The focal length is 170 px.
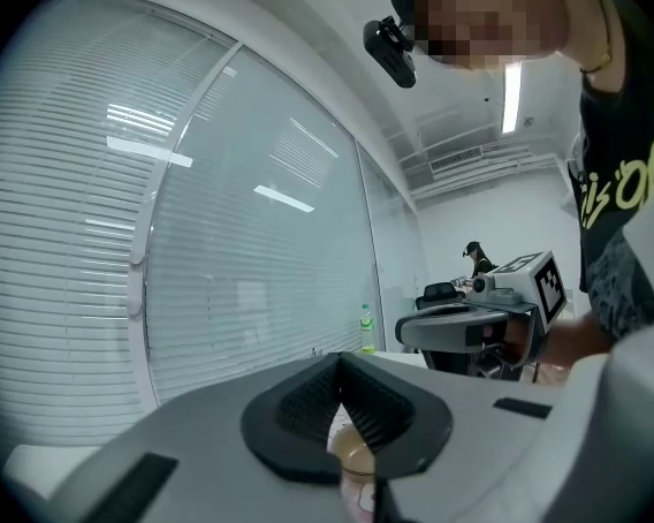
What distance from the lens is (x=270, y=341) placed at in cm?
48.9

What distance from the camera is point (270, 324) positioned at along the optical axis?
504mm

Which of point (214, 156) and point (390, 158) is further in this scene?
point (390, 158)

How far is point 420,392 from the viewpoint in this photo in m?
0.058

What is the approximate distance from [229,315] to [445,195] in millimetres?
3717

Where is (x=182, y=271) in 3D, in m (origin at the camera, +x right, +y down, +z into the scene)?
(-0.340, 0.022, 0.345)

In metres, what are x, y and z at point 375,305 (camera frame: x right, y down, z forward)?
(0.303, 0.277, 1.030)

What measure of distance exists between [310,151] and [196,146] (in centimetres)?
56.5

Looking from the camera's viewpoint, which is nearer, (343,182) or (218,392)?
(218,392)

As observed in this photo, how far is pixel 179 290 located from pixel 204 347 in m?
0.146

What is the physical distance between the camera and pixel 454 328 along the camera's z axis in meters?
0.116

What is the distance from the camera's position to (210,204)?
420 millimetres

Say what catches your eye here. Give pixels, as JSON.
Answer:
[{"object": "bowl", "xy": [354, 460]}]

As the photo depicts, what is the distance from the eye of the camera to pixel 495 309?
12.2 centimetres

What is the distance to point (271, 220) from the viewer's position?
57.4cm

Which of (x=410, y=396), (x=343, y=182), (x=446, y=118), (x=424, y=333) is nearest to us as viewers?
(x=410, y=396)

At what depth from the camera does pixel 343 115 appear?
123.9 cm

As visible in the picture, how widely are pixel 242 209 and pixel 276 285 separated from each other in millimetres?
263
